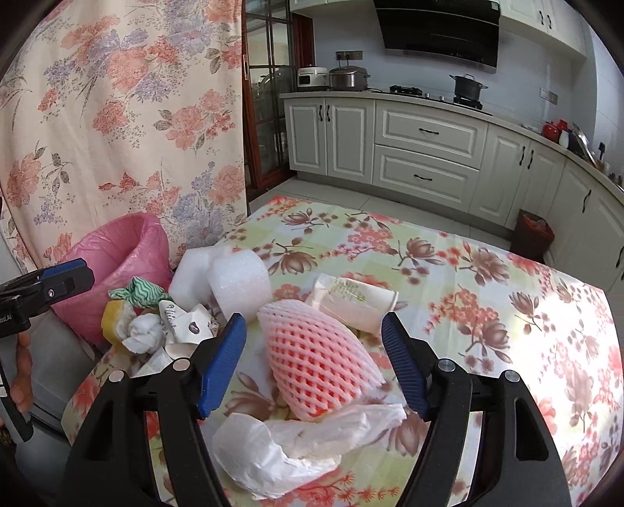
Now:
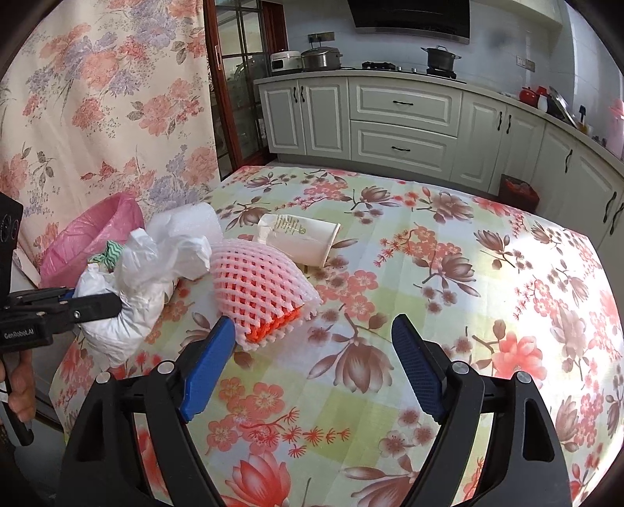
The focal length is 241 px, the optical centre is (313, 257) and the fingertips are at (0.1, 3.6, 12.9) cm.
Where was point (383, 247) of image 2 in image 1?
[431, 312]
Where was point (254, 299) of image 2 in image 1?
[322, 382]
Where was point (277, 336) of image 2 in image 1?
[339, 413]
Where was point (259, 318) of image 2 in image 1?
[326, 401]
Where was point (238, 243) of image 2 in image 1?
[298, 312]
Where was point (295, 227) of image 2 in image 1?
[353, 293]
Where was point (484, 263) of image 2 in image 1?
[517, 328]
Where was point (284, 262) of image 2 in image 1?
[352, 342]
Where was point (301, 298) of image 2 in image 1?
[369, 383]
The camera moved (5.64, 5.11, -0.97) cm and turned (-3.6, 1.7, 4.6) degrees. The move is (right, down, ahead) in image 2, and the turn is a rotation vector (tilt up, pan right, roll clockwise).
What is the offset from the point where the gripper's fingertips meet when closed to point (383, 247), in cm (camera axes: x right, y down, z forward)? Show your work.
Match in image 1: (431, 312)
Lens distortion: too large to triangulate
Estimated depth: about 28.0 cm
Right of the camera: about 8.3 cm
Down from the camera: about -1.3 cm
Offset = (right, down, depth) - fingertips = (8.3, -1.3, 28.0) - (0.1, 3.6, 12.9) = (8.2, -4.9, 15.1) cm
Between the fingers? no
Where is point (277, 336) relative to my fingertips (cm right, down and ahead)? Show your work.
Match in image 1: (339, 413)
Lens distortion: too large to triangulate
Estimated depth: about 20.4 cm
Right of the camera: about -3.2 cm
Down from the camera: about 7.0 cm
Offset = (right, down, depth) - fingertips = (-3.2, 7.0, 20.4) - (0.1, 3.6, 12.9) = (-3.3, 3.4, 7.5) cm
Between the fingers? no
